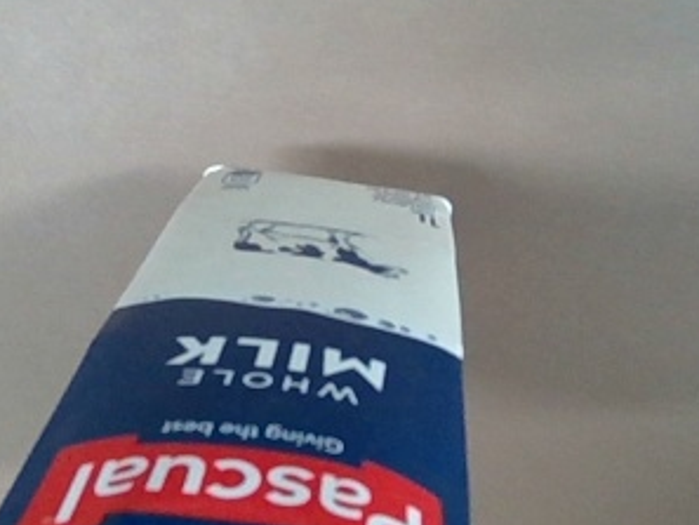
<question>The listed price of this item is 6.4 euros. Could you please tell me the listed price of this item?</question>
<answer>6.4 euros</answer>
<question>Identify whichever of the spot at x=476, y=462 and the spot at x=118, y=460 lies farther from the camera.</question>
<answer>the spot at x=476, y=462</answer>
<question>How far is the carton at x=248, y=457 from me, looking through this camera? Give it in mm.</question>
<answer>122 millimeters</answer>
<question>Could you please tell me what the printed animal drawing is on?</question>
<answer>The white part of the carton.</answer>
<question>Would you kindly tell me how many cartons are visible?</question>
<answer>There is one carton.</answer>
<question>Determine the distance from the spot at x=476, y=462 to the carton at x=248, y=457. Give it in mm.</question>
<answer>253 millimeters</answer>
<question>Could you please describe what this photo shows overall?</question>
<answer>A milk carton in white, dark blue and red appears upside down against a plain greyish-beige surface. It is labelled as Pascual whole milk and has a drawing of a cow on its white part. The image is slightly blurry, with soft shadows around the carton.</answer>
